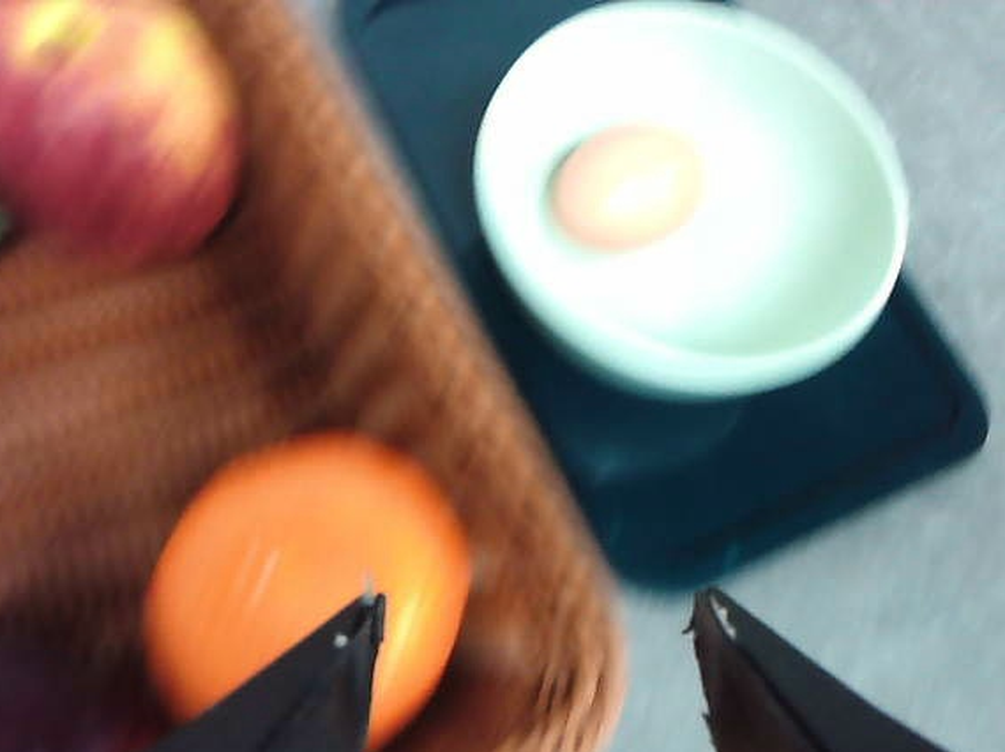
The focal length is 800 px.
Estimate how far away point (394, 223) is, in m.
0.228
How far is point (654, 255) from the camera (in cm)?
31.1
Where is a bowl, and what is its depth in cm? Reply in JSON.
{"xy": [769, 283], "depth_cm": 29.9}
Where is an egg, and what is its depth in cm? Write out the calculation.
Location: (627, 186)
Edge pixels: (551, 188), (703, 188)
Size in the image = 703 - 551 = 152 px
Physical size ~ 5.7 cm
Distance from the camera = focal length * physical size / size in the image = 800 * 5.7 / 152 = 30.0 cm
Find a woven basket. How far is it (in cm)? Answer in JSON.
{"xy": [113, 383], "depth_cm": 25.1}
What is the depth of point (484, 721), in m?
0.204
